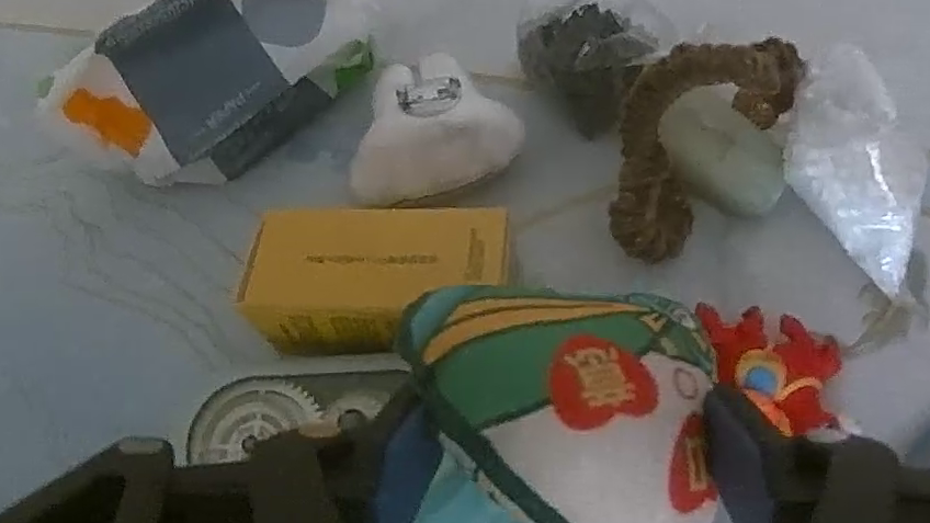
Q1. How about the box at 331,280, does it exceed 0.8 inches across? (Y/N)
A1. Y

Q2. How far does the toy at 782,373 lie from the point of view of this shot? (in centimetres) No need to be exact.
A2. approx. 20 centimetres

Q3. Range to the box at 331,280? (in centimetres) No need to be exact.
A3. approx. 20 centimetres

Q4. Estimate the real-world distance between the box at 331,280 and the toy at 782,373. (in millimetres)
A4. approx. 118 millimetres

